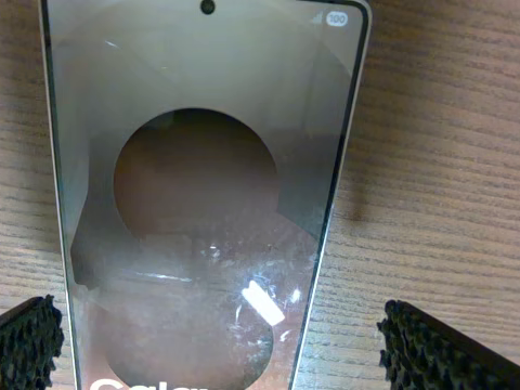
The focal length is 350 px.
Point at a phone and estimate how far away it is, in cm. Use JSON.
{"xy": [203, 87], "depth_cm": 9.1}
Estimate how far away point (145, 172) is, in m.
0.099
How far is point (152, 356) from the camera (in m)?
0.126
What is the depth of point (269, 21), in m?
0.086
